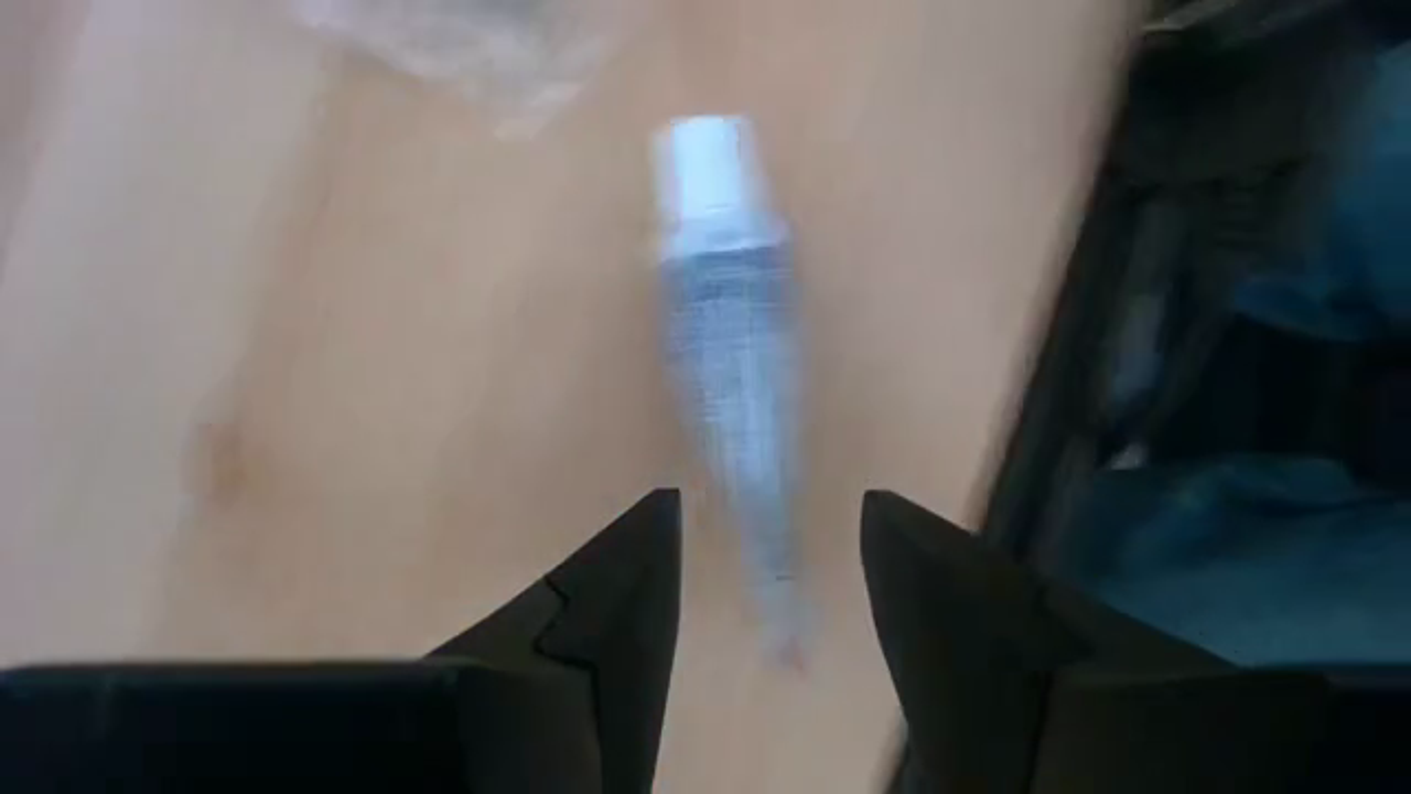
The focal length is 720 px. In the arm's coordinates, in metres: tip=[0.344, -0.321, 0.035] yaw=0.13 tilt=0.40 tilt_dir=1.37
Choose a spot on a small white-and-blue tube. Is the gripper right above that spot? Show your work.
Small white-and-blue tube: pixel (728, 378)
Where the gripper would land: (739, 503)
Gap right in the image ≈ -0.004 m
Gap up in the image ≈ 0.025 m
Image right, in the arm's axes = (cos(yaw), sin(yaw)) = (cos(0.13), sin(0.13)) = (0.992, 0.130)
Image up, in the arm's axes = (-sin(yaw), cos(yaw)) = (-0.130, 0.992)
Move = gap right × image right + gap up × image up = -0.004 × (0.992, 0.130) + 0.025 × (-0.130, 0.992) = (-0.007, 0.024) m
New position = tip + move = (0.344, -0.321) + (-0.007, 0.024) = (0.337, -0.297) m
Distance to move = √((-0.007)² + 0.024²) = 0.025 m
Lined up (within 0.02 m)? 0.025 ≥ 0.02, so no
